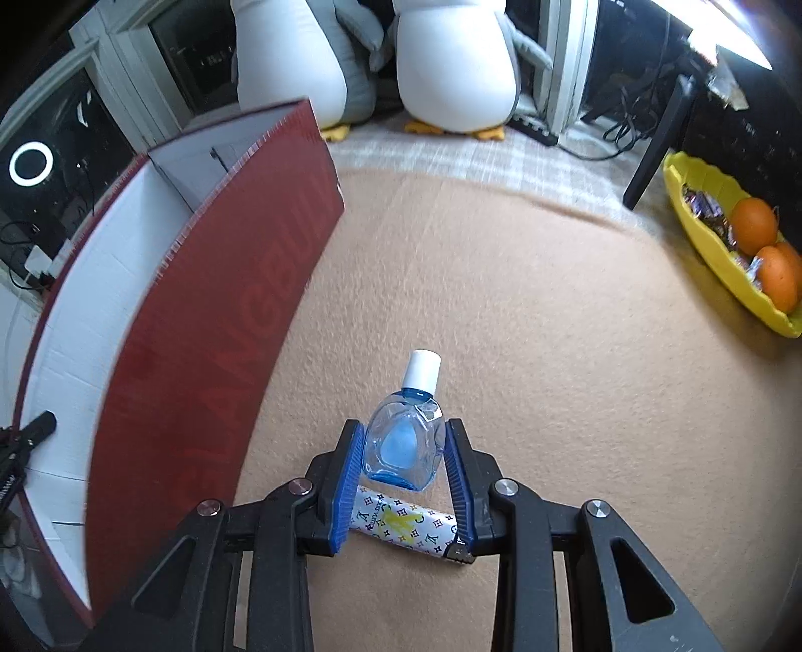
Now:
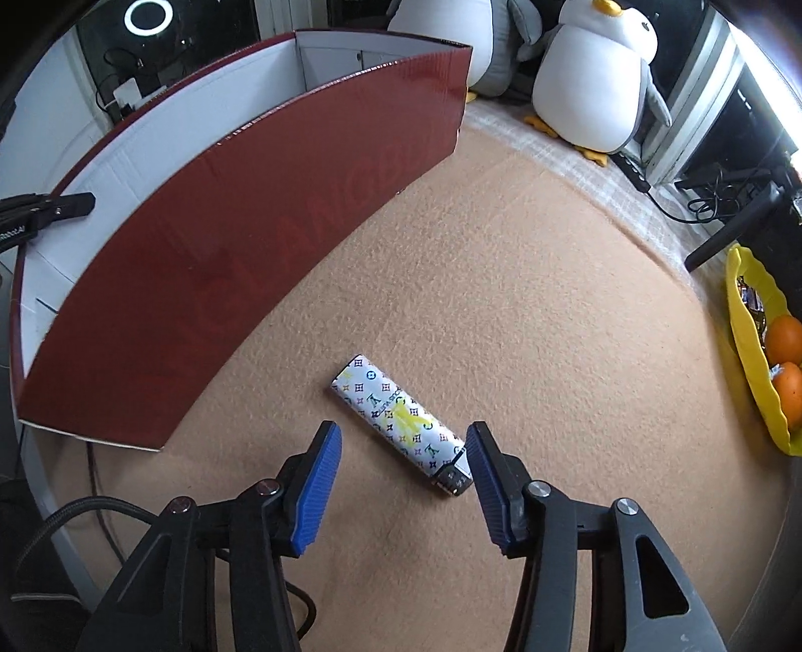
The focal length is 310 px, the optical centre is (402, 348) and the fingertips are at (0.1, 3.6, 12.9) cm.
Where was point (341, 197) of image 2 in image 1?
[247, 333]
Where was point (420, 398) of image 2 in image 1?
[403, 498]
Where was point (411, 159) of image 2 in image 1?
[300, 248]
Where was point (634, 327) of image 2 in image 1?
[596, 312]
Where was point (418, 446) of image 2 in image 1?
[418, 539]
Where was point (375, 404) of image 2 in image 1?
[365, 518]
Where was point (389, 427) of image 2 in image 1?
[386, 532]
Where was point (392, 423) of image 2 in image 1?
[387, 528]
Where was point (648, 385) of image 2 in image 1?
[630, 366]
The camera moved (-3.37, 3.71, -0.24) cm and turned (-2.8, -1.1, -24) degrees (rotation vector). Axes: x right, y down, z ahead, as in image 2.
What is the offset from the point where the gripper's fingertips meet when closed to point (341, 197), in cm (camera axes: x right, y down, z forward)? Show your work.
Same point in image 1: (247, 333)
Lens distortion: too large to triangulate
Estimated depth ≈ 15.3 cm
Right of the camera ≈ -3.3 cm
Down from the camera ≈ -8.3 cm
From the fingertips = (right, down, depth) − fingertips = (-3.3, -8.3, 15.3) − (0.1, 3.6, 12.9) = (-3.4, -11.9, 2.4) cm
Between the fingers? no
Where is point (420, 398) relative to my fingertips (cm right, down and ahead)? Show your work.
Same point in image 1: (403, 498)
Lens distortion: too large to triangulate
Estimated depth ≈ 15.3 cm
Right of the camera = (x − centre x) × depth ÷ focal length = (420 − 402) × 15.3 ÷ 310 = 0.9 cm
Down from the camera = (y − centre y) × depth ÷ focal length = (398 − 348) × 15.3 ÷ 310 = 2.5 cm
From the fingertips = (right, down, depth) − fingertips = (0.9, 2.5, 15.3) − (0.1, 3.6, 12.9) = (0.8, -1.1, 2.4) cm
Between the fingers? no
